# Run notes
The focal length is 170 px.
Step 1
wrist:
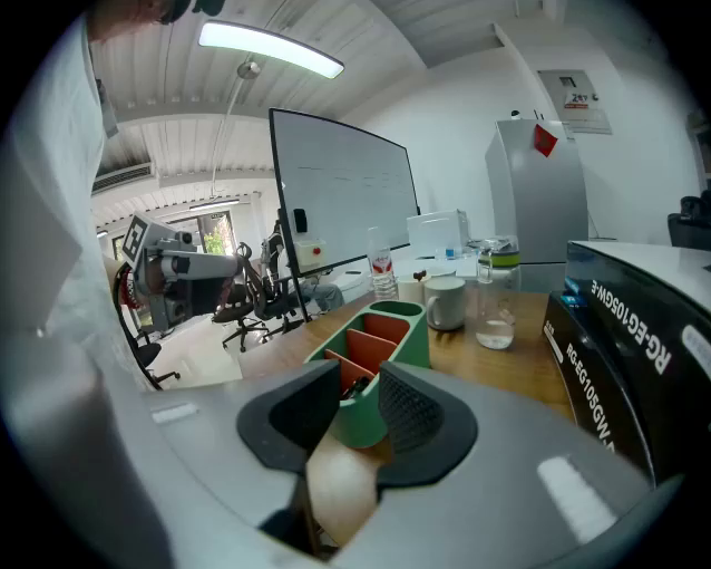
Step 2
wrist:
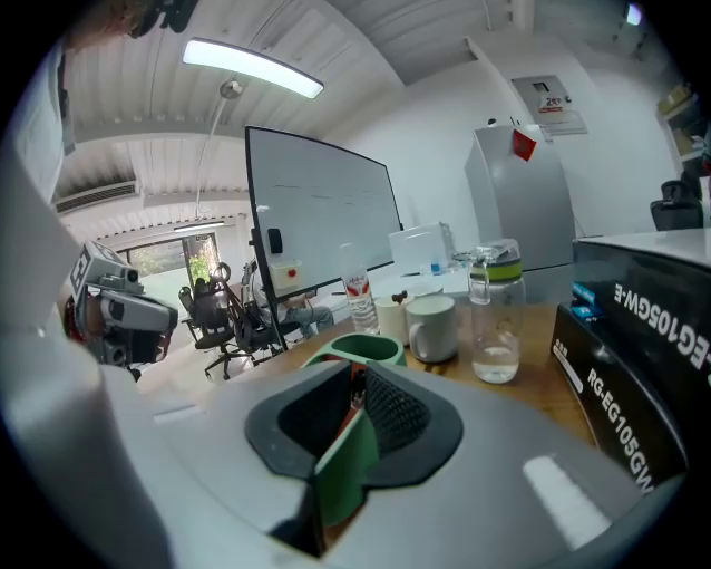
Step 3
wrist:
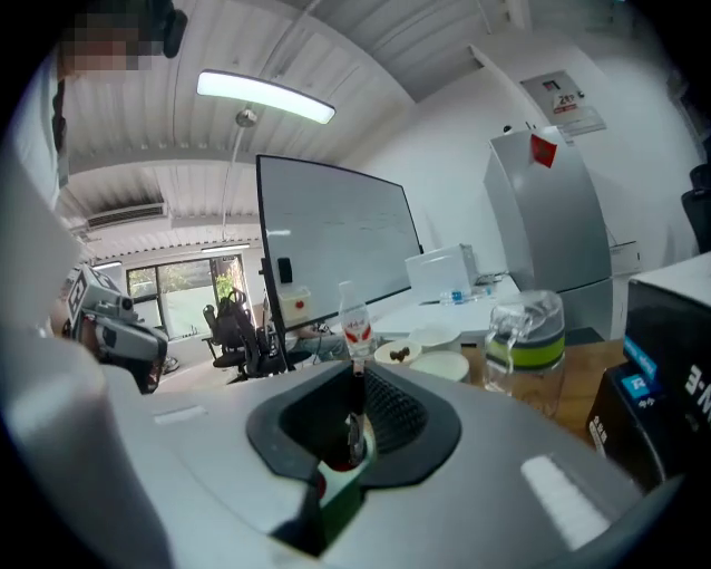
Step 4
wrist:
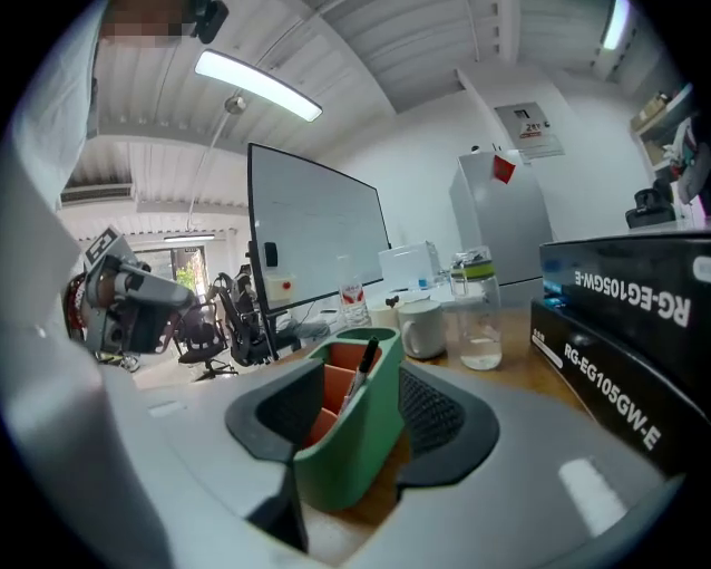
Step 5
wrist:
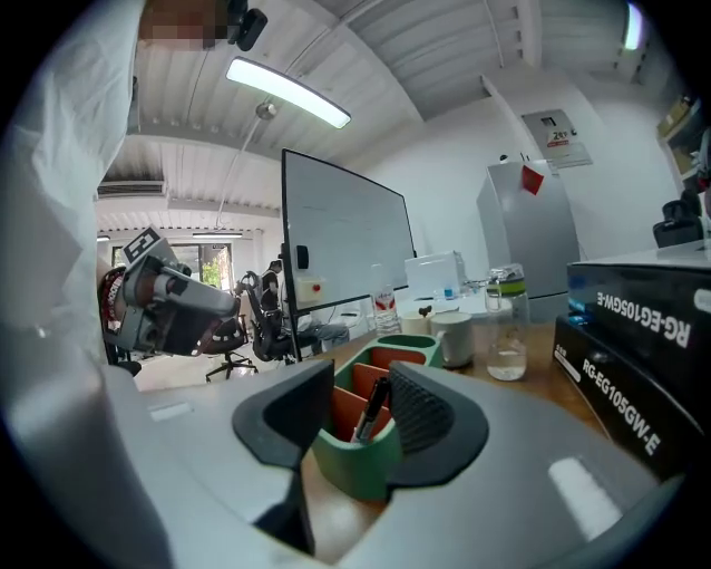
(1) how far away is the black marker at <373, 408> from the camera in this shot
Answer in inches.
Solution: 3.8 inches.
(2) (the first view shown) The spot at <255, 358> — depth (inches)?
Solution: 14.1 inches.
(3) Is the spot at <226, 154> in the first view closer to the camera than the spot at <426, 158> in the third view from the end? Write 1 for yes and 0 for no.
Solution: 0
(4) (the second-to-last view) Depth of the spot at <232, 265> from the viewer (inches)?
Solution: 156.7 inches.
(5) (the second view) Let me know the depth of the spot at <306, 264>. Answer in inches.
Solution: 31.8 inches.
